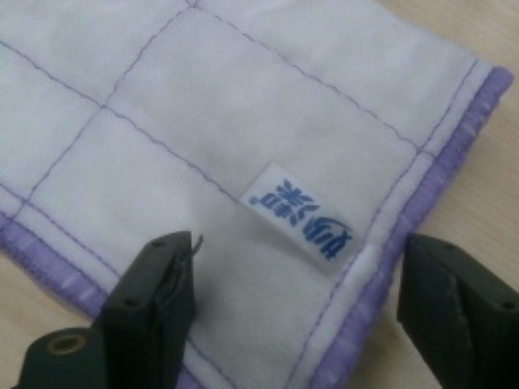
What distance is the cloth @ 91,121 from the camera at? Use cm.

About 12.5cm.

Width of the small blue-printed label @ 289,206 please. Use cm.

About 1.2cm.

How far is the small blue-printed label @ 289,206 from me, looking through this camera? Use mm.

About 98mm.

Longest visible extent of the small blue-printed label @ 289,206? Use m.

About 0.028m.

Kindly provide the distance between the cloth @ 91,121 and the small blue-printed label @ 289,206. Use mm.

About 67mm.

